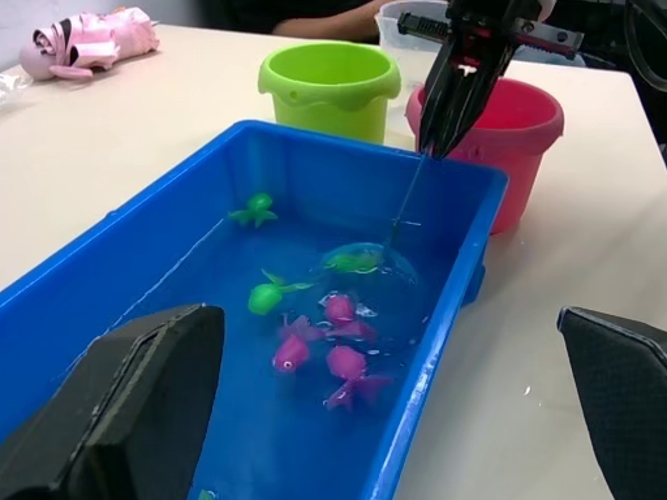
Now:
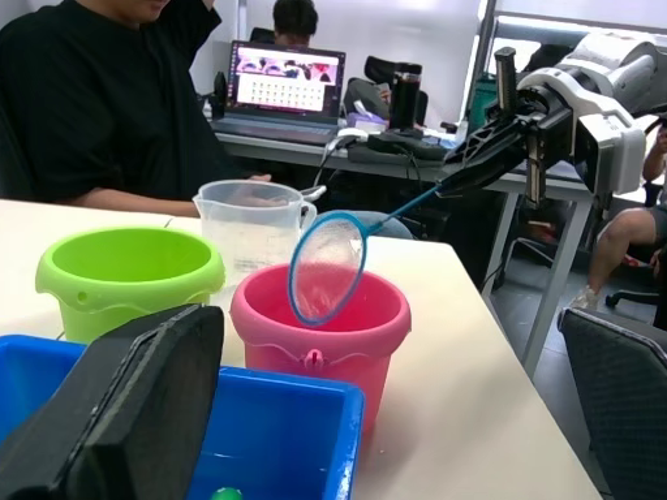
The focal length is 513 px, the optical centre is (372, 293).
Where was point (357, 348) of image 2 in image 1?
[511, 145]
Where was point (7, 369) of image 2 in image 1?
[248, 144]
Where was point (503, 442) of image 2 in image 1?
[639, 252]
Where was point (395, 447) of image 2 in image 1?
[536, 242]
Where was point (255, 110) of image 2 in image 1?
out of view
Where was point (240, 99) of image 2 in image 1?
out of view
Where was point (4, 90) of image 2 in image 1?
out of view
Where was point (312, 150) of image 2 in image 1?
out of view
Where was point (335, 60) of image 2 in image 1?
out of view
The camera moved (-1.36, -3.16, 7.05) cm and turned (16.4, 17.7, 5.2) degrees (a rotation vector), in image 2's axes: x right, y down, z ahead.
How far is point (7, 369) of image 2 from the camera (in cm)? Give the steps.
Same point in image 1: (248, 144)
Lens distortion: small
Corrected for the turn = (248, 144) rotated by (-16.4, -17.7, -5.2) degrees = (61, 307)
Shift in y = 307 - 369 = -62 px
Pixels from centre = 307 - 293 = 14 px
Depth = (focal length × move down - pixels from centre × move ahead) / shift = (513 × (-3.16) - 14 × 7.05) / (-62) = (-1621.08 - 98.7) / (-62) = -1719.78 / (-62) = 27.7 cm
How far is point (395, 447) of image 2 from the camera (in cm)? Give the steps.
Same point in image 1: (536, 242)
Lens distortion: small
Corrected for the turn = (536, 242) rotated by (-16.4, -17.7, -5.2) degrees = (374, 383)
Shift in y = 383 - 447 = -64 px
Pixels from centre = 383 - 293 = 90 px
Depth = (focal length × move down - pixels from centre × move ahead) / shift = (513 × (-3.16) - 90 × 7.05) / (-64) = (-1621.08 - 634.5) / (-64) = -2255.58 / (-64) = 35.2 cm
